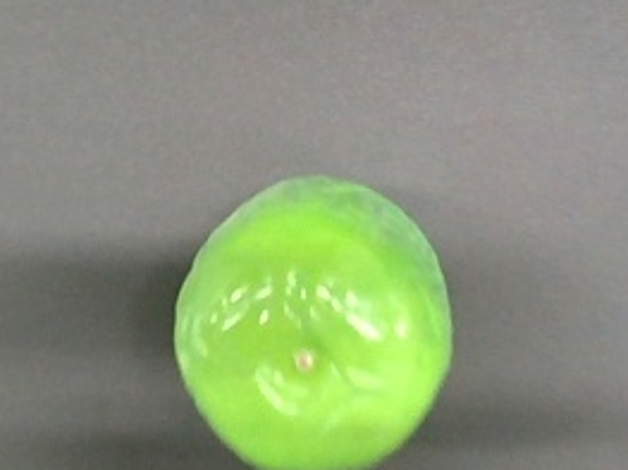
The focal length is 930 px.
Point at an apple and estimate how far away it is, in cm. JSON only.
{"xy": [314, 323], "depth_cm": 20.5}
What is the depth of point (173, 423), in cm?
28.2
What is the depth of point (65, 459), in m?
0.285
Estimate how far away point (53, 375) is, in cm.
28.2
